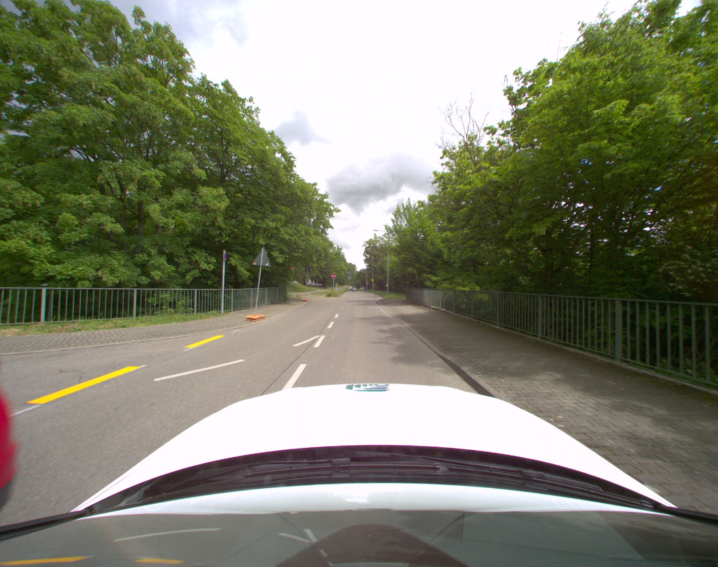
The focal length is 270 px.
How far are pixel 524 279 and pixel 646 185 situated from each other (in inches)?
150

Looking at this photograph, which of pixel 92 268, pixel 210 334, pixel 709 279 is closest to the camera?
pixel 709 279

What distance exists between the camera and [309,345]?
675cm

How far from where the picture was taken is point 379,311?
15.6m

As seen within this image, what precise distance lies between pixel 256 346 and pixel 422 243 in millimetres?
15179

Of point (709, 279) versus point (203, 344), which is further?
point (203, 344)

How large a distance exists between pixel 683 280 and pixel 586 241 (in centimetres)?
303

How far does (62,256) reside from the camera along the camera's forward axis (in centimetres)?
877

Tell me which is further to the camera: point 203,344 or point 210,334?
point 210,334

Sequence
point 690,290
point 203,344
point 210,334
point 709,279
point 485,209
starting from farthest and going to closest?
1. point 210,334
2. point 485,209
3. point 203,344
4. point 690,290
5. point 709,279

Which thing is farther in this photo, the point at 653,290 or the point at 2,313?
the point at 653,290

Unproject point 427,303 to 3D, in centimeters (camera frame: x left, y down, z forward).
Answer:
(-408, 139, 1728)

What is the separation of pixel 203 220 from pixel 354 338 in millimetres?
8754

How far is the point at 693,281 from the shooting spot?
4467 millimetres

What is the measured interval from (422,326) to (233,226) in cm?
1156

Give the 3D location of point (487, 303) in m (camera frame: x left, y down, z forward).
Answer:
(-4.36, 0.75, 9.46)

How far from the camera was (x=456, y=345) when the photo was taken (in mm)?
6347

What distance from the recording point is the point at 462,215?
8.30m

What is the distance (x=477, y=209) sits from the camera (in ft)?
25.5

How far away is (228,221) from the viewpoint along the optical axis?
557 inches

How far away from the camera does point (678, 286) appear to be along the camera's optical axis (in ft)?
15.4

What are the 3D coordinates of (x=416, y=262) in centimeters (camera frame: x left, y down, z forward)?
(-429, -153, 2194)

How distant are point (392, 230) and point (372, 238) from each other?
42617mm
